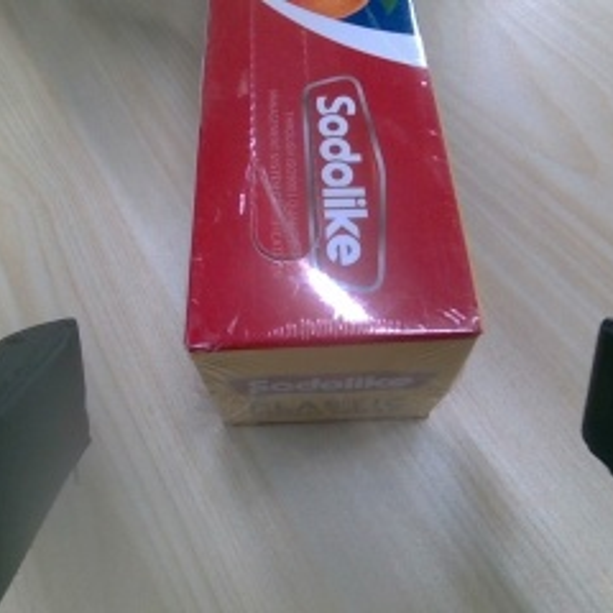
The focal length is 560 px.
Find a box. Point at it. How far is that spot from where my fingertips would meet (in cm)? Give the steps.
Where the fingertips would meet: pixel (326, 338), depth ~ 11.2 cm
Box: pixel (333, 305), depth ~ 9.5 cm
Ahead = object depth - fingertip depth = 9.5 - 11.2 = -1.7 cm
Right of the fingertips ~ 0.0 cm
Down from the fingertips ~ -0.7 cm
Straight-line distance = sqrt(ahead**2 + right**2 + down**2) = sqrt((-1.7)**2 + 0.0**2 + (-0.7)**2) = 1.8 cm
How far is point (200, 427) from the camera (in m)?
0.138
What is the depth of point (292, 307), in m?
0.095
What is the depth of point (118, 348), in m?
0.149
